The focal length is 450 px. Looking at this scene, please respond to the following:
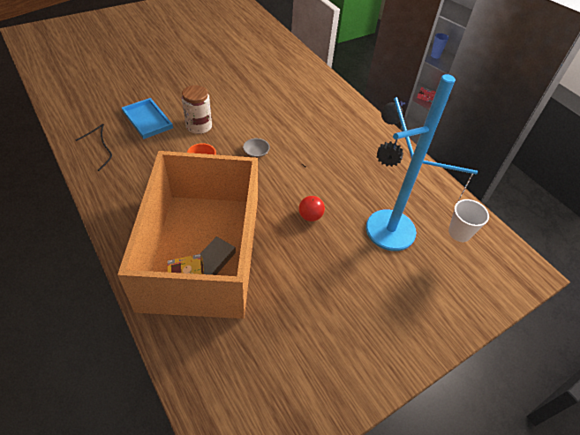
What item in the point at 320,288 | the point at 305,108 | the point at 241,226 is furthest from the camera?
the point at 305,108

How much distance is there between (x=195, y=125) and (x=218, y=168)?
0.316 meters

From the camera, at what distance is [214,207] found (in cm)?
129.2

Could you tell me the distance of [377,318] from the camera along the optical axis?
3.623ft

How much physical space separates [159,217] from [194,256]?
6.43 inches

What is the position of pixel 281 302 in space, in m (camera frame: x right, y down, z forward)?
(-0.022, 0.210, 1.119)

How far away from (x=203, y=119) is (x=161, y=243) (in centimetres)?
45.5

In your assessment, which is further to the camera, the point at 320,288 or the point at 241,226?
the point at 241,226

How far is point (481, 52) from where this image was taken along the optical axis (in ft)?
6.528

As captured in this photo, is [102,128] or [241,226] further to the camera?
[102,128]

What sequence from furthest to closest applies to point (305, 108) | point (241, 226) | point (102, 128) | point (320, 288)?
point (305, 108) → point (102, 128) → point (241, 226) → point (320, 288)

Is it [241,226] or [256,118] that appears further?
[256,118]

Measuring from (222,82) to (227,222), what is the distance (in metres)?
0.669

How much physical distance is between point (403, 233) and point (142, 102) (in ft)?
3.219

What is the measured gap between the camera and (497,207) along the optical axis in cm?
262.1

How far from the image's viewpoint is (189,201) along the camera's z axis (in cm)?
130.1

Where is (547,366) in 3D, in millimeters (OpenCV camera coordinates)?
(1174, 680, 2023)

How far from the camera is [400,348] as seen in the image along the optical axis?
1060 millimetres

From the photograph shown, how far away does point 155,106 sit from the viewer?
153.8 centimetres

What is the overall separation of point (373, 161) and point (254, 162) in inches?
18.12

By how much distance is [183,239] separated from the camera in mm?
1217

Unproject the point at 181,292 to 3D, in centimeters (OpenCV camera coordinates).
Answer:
(-23.9, 16.5, 99.6)

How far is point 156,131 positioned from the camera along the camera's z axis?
1.467 m
